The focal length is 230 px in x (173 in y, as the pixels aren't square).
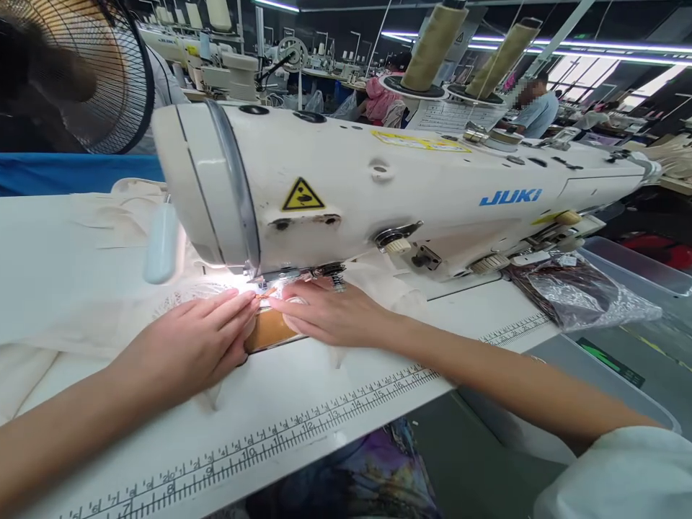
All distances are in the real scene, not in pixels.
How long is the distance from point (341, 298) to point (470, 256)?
183 millimetres

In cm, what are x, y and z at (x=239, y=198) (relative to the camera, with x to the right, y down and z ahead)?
(-4.5, -3.4, 9.1)

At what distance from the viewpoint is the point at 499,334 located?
0.336 metres

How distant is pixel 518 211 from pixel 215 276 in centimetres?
34.2

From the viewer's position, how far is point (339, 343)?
0.241 m

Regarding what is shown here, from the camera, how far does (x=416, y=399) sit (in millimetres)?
243

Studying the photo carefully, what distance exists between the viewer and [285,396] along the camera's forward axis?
0.702ft

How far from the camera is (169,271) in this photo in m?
0.150

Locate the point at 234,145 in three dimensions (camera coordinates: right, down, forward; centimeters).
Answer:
(-4.5, -6.1, 8.7)

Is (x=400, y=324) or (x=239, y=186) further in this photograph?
(x=400, y=324)

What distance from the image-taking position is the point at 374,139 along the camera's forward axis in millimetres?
134

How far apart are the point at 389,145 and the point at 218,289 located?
26.8cm

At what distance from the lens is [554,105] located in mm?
1894

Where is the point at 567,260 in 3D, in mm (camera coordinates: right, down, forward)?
(395, 1, 455)

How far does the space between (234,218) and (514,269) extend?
1.586ft

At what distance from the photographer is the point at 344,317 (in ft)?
0.772

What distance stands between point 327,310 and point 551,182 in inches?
9.43

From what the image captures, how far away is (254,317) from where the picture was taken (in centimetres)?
25.6

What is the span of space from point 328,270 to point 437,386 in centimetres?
21.3
